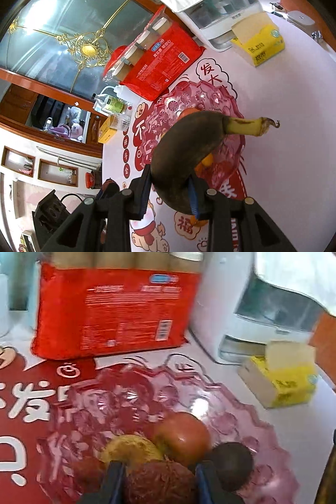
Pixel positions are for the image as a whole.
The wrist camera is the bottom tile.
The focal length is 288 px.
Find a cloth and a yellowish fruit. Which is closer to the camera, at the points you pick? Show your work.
Cloth: at (286, 252), depth ≈ 40.0 cm
Yellowish fruit: at (129, 447), depth ≈ 27.6 cm
Depths: 27.6 < 40.0
Answer: yellowish fruit
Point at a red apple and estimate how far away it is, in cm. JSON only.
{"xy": [183, 437], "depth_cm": 31.4}
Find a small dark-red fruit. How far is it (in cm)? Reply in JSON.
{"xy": [88, 469], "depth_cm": 25.0}
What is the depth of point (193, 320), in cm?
58.1
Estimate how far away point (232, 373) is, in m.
0.547
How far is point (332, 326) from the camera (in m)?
1.777
